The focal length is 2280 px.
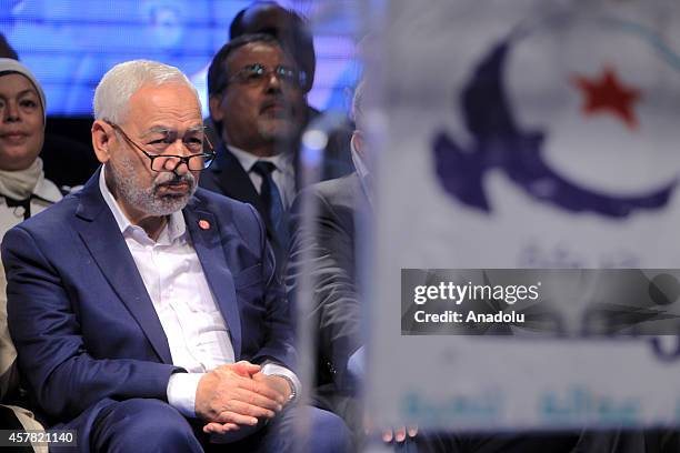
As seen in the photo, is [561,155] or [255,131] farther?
[255,131]

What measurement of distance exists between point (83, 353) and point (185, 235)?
552mm

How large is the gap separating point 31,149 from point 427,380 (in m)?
1.54

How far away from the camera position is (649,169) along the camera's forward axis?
448 cm

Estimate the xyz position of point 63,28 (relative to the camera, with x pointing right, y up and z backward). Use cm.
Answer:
(-68, 49, -562)

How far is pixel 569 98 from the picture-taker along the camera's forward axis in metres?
4.45

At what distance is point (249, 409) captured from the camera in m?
4.78

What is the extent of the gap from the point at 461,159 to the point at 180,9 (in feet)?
4.77

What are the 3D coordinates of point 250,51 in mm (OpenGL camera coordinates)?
(-221, 432, -5621)

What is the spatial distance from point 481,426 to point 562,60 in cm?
75

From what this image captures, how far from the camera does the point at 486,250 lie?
4.45 metres

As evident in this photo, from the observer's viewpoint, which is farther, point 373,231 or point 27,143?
point 27,143

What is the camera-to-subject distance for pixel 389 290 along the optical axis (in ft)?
14.5

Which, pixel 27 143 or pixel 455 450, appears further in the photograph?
pixel 27 143

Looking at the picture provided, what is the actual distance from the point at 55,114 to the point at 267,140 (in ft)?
1.76

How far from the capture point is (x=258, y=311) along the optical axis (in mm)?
5230

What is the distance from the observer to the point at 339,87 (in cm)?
445

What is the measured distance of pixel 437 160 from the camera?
4383mm

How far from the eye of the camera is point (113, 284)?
4.94 meters

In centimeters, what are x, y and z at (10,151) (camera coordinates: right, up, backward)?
(-80, 18, -554)

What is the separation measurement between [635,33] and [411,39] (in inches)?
17.9
